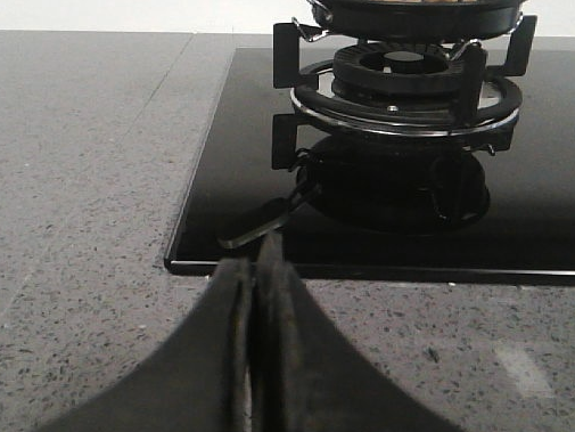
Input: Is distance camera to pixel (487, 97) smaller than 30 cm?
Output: Nope.
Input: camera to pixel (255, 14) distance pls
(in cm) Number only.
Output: 68.7
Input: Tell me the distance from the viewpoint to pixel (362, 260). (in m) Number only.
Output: 0.258
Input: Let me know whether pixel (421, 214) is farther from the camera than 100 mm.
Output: Yep.
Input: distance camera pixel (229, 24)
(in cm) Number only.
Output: 69.2
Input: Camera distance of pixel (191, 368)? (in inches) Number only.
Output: 3.0
